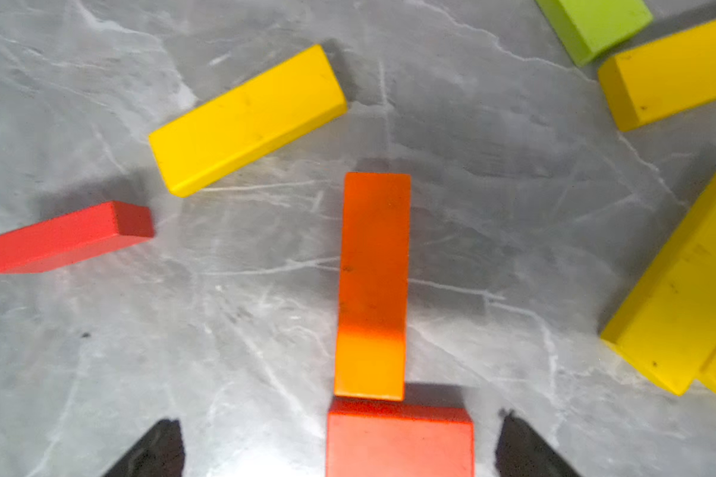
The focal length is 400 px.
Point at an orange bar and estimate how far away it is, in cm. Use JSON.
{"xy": [376, 201], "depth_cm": 17.5}
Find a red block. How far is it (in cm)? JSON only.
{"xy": [110, 226], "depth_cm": 16.9}
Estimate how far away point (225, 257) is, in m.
0.194
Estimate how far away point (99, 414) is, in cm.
19.1
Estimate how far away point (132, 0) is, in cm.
21.3
